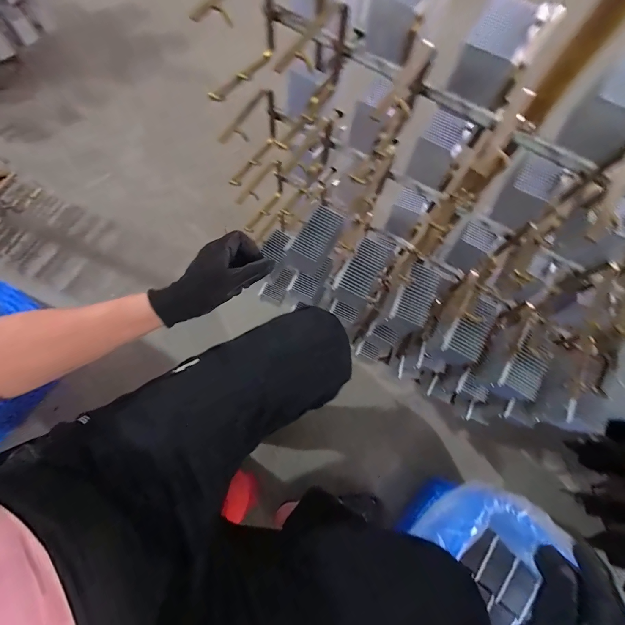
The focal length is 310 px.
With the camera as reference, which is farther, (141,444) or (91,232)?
(91,232)

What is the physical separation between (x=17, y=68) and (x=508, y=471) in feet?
6.997

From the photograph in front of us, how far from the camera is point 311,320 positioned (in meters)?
0.436

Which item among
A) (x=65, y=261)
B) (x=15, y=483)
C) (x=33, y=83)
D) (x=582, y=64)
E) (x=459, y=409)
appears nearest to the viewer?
(x=582, y=64)

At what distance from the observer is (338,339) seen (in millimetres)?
430

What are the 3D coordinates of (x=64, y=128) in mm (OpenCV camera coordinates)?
(-915, -681, 1160)

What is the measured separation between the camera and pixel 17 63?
1.187m

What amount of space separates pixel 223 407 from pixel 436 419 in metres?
0.632

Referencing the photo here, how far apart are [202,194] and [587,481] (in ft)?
4.185

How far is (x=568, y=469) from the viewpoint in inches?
30.42

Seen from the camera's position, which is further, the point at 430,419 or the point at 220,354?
the point at 430,419

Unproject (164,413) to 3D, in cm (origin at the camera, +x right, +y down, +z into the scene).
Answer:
(-18.2, 12.4, 38.5)

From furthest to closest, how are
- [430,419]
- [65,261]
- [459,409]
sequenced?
[65,261]
[430,419]
[459,409]

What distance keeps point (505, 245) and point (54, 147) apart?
4.909 ft

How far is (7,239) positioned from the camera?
3.181 ft

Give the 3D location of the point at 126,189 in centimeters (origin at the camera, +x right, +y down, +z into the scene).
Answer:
(-66.8, -44.1, 112.8)

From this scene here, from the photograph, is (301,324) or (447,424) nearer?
(301,324)

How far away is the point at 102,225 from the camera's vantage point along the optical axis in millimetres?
974

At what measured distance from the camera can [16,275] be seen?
905mm

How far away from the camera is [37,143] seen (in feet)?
3.778

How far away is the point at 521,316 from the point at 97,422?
60.9 centimetres

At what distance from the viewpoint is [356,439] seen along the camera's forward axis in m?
0.805

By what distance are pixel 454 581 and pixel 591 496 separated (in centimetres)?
58.5
